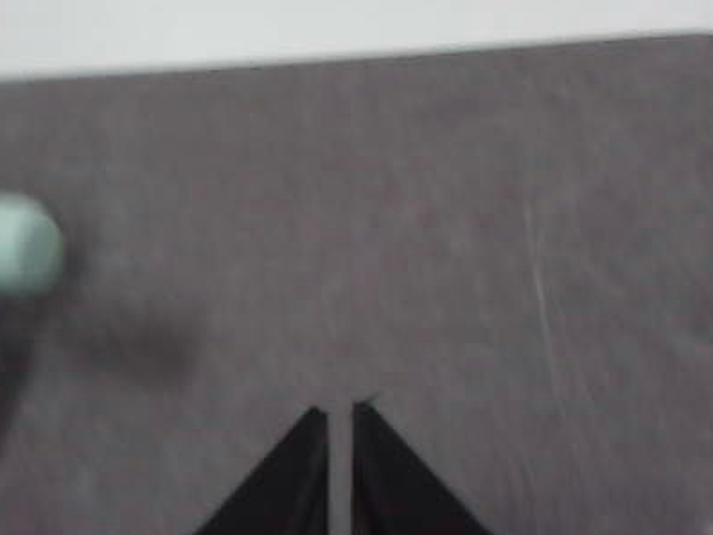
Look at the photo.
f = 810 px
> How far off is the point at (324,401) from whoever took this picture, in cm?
35.7 cm.
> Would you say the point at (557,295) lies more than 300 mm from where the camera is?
Yes.
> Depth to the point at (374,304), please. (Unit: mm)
415 mm.
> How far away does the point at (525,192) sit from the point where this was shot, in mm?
505 mm.
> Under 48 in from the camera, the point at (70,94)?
Yes.
